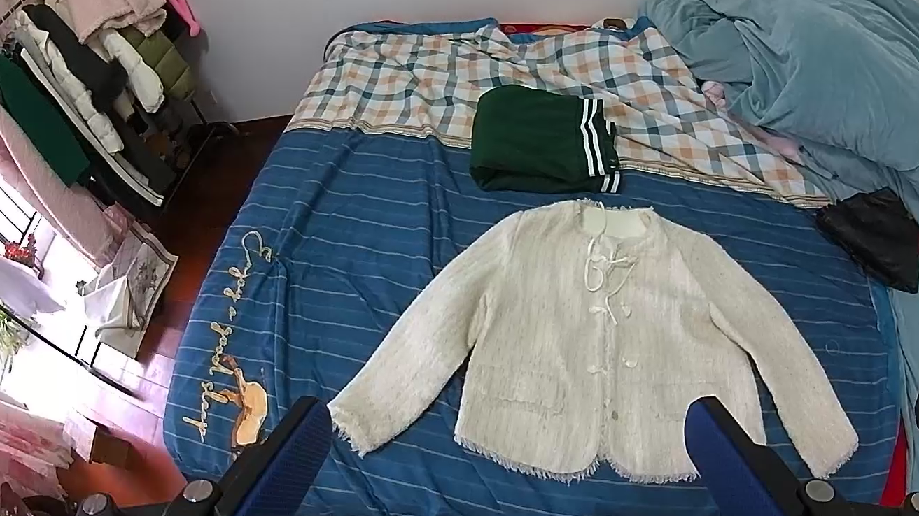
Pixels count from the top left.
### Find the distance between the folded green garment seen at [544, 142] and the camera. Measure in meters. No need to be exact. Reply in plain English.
The estimated depth of the folded green garment seen at [544, 142] from the camera is 0.85 m.

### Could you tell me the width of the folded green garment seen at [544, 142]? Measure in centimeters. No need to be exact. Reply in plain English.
Edge to edge, the folded green garment seen at [544, 142] spans 31 cm.

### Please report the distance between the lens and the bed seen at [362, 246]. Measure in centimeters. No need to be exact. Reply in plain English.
The bed seen at [362, 246] is at a depth of 82 cm.

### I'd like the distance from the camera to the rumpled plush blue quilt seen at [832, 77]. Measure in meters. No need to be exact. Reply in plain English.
Along the camera's viewing axis, the rumpled plush blue quilt seen at [832, 77] is 0.66 m out.

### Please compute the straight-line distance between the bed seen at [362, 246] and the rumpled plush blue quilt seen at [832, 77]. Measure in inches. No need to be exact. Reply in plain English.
The bed seen at [362, 246] and the rumpled plush blue quilt seen at [832, 77] sit about 42 in from each other.

